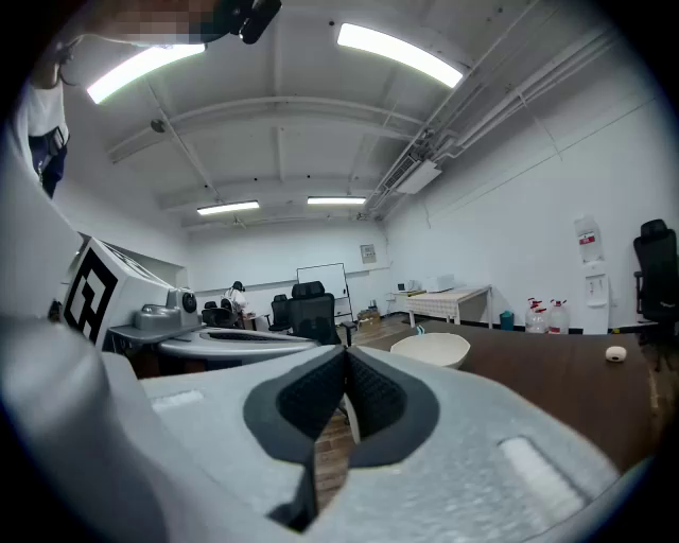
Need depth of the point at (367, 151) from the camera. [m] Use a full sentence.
The distance between the lens and the point at (367, 151) is 2.65 meters.

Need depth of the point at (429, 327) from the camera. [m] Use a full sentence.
The distance between the lens and the point at (429, 327) is 1.00 meters.

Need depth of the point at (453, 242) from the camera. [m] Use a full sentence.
The distance between the lens and the point at (453, 242) is 2.75 meters.

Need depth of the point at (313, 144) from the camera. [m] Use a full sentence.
The distance between the lens and the point at (313, 144) is 2.43 meters.

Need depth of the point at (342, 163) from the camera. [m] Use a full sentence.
The distance between the lens and the point at (342, 163) is 2.98 meters.

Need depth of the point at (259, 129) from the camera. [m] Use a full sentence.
The distance between the lens and the point at (259, 129) is 1.89 meters.

